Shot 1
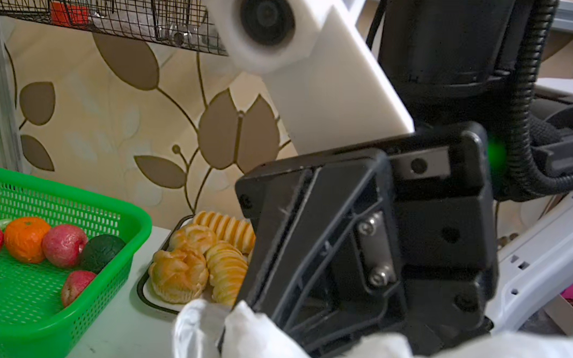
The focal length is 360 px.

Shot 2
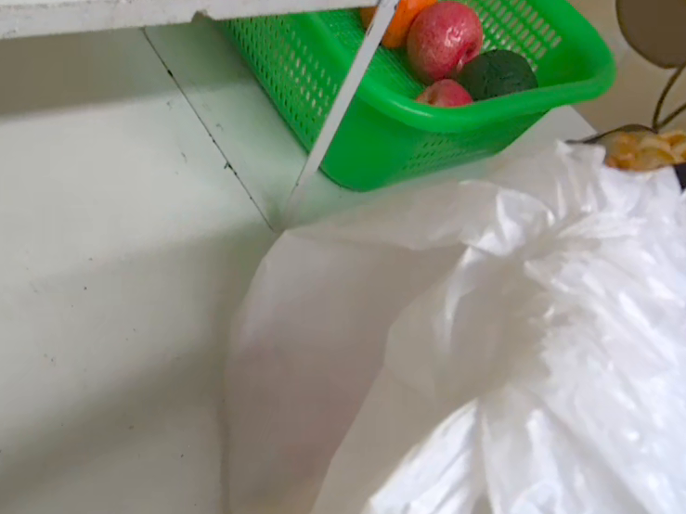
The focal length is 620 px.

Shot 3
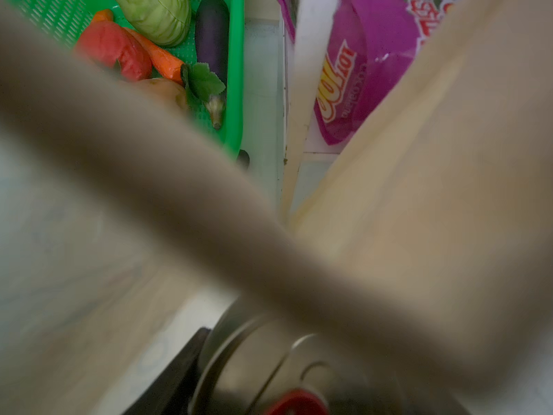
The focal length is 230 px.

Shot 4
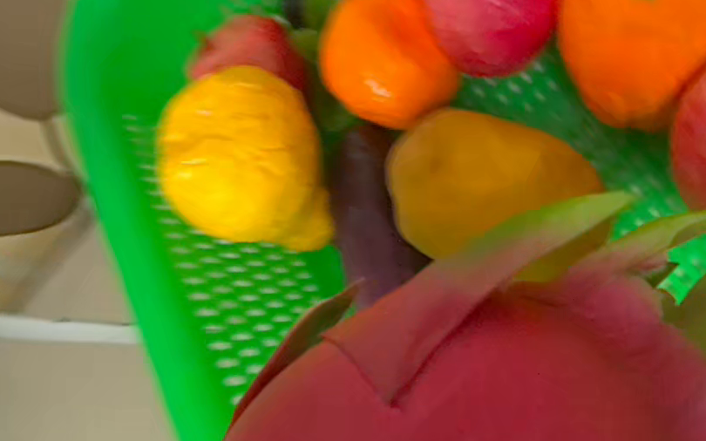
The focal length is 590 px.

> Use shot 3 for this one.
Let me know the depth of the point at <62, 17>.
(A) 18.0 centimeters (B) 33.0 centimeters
(B) 33.0 centimeters
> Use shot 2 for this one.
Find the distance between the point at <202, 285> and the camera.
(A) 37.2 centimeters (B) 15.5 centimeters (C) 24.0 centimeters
(A) 37.2 centimeters
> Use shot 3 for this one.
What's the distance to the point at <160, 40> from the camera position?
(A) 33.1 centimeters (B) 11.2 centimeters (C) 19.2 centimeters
(A) 33.1 centimeters
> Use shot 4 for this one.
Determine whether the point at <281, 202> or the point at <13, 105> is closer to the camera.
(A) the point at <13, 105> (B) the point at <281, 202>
(B) the point at <281, 202>
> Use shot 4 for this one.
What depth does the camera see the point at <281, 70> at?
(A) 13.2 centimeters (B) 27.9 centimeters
(B) 27.9 centimeters
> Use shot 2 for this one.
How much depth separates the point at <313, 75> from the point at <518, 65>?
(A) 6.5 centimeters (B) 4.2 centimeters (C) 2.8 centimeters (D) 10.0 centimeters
(D) 10.0 centimeters
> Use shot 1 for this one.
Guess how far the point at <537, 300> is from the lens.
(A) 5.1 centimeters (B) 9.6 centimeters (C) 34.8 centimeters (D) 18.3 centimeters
(C) 34.8 centimeters
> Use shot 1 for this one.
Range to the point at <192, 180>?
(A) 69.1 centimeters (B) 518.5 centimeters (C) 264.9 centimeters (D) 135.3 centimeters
(A) 69.1 centimeters
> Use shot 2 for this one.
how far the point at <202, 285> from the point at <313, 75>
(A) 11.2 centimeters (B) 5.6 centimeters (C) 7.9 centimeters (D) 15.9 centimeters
(D) 15.9 centimeters
